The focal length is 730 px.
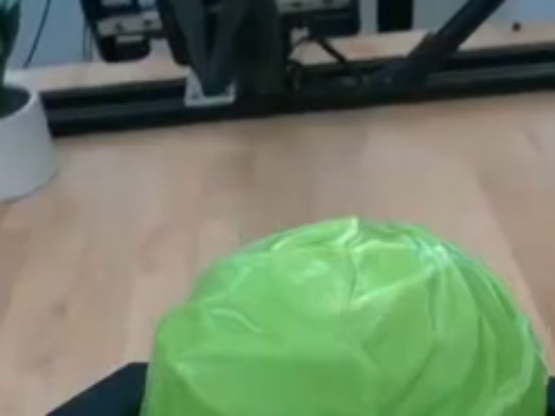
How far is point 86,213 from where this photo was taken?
62.0cm

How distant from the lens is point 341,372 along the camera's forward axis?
0.231 ft

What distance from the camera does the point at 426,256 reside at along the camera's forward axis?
0.082 metres

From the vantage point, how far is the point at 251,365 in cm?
7.4

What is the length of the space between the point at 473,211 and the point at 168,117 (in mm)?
321

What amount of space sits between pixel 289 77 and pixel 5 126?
27.8cm

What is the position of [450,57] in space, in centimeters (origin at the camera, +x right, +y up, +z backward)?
(17.6, 15.2, -75.6)

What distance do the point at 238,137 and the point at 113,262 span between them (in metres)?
0.201

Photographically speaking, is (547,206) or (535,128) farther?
(535,128)

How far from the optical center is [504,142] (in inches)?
25.87

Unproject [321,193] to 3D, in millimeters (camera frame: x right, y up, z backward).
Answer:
(36, 11, -616)

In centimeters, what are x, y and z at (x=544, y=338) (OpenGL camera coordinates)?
(17.0, -8.4, -45.6)

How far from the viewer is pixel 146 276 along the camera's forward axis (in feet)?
1.784

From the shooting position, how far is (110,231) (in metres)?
0.595

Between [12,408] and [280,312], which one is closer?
[280,312]

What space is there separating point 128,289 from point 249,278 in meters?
0.467

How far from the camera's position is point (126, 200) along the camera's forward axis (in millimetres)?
631

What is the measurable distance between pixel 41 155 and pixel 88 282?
167mm

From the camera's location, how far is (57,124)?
733 millimetres

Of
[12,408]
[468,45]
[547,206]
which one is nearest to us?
[12,408]

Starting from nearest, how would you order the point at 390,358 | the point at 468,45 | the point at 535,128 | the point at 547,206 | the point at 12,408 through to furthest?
the point at 390,358 → the point at 12,408 → the point at 547,206 → the point at 535,128 → the point at 468,45

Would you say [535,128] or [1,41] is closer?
[1,41]
